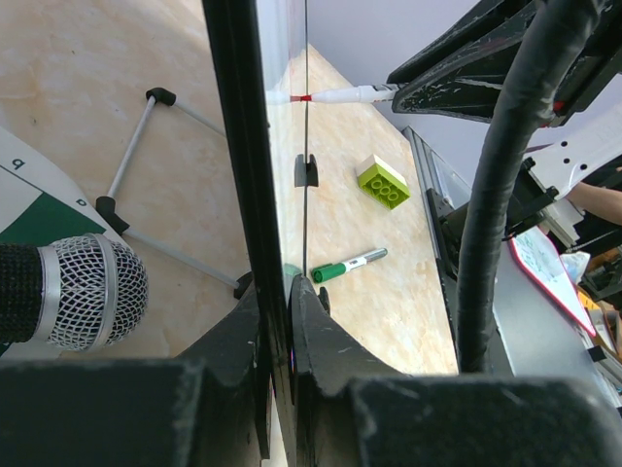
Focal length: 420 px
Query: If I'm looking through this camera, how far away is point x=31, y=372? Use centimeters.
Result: 3.2 centimeters
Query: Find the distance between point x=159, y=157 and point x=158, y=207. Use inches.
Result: 1.9 inches
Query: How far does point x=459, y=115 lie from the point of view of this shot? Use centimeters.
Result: 26.9 centimeters
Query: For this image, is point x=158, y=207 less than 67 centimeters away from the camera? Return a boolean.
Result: true
